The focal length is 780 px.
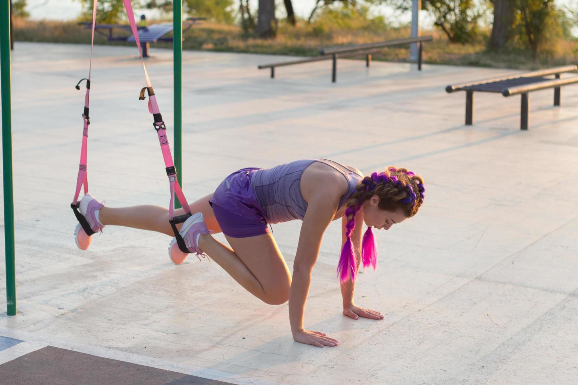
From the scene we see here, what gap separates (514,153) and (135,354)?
20.1 ft

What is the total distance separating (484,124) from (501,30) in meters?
11.3

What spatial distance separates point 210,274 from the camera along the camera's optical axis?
16.2 ft

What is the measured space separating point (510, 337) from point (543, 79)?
830cm

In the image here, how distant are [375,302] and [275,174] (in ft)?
3.43

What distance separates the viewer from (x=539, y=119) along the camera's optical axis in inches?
442

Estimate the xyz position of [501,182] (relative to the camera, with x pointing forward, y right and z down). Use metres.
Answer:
(7.35, 2.00, -0.09)

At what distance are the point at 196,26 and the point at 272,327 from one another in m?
25.2

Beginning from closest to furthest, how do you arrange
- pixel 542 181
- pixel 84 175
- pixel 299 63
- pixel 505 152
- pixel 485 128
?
pixel 84 175 < pixel 542 181 < pixel 505 152 < pixel 485 128 < pixel 299 63

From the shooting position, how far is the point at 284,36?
2639cm

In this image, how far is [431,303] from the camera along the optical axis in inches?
176

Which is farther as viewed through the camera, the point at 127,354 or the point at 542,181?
the point at 542,181

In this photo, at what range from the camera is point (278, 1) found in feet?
120

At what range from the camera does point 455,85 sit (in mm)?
10656

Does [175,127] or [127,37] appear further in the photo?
[127,37]

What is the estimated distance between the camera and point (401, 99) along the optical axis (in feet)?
42.8

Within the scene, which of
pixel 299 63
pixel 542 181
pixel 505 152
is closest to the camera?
pixel 542 181

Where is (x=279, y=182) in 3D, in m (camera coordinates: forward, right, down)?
(3.94, -0.05, -0.05)

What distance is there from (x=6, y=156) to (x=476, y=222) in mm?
3556

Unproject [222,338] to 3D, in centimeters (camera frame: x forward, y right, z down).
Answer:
(396, -34, 74)

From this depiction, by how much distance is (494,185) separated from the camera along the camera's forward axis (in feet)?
23.8

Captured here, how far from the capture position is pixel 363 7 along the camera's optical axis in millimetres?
41562
